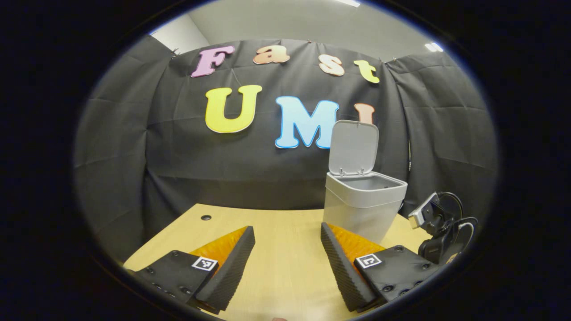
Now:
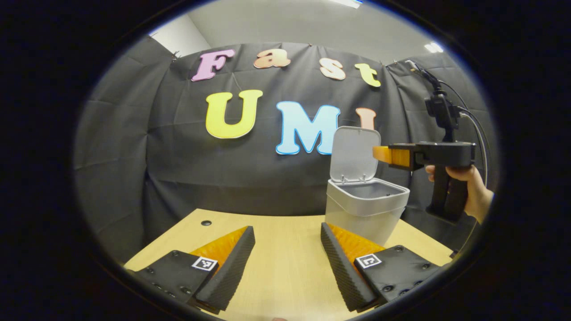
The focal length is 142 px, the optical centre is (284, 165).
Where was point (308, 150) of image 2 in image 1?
[307, 143]
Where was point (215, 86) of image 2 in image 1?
[214, 81]
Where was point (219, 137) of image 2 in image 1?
[218, 131]
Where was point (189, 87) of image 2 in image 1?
[188, 83]
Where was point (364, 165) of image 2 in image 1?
[362, 159]
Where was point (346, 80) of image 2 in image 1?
[345, 76]
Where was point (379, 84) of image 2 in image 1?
[378, 80]
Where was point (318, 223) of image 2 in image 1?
[318, 219]
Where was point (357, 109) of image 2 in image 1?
[355, 105]
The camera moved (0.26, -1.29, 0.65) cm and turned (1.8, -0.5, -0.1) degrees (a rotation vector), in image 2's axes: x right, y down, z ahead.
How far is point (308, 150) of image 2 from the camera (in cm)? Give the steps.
Match in image 1: (307, 143)
Lens distortion: small
Without the rotation = (307, 143) rotated by (-1.8, 0.5, 0.1) degrees = (308, 148)
Shift in y = 148 - 150 = -2 px, too small to triangulate
Depth by eye ≈ 78.8 cm
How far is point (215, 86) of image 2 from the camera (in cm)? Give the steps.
Match in image 1: (214, 81)
Lens distortion: too large to triangulate
Depth by eye ≈ 71.9 cm
